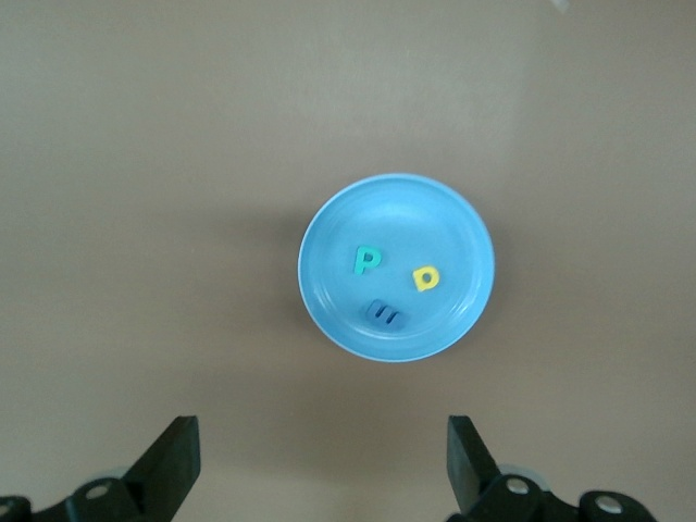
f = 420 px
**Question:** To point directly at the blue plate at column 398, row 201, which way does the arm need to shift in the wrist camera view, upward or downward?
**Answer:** Going by the hand-eye camera, the hand must shift toward the blue plate at column 398, row 201 up.

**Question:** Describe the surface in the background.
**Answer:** A plain, smooth beige-grey surface

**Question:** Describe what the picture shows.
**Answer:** A blue plate holding a green letter P, a yellow letter and a blue letter sits on a plain surface, with two dark gripper fingers at the bottom of the view.

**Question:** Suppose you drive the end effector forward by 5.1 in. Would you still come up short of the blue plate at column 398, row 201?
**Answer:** yes

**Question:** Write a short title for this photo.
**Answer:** Letters on a blue plate

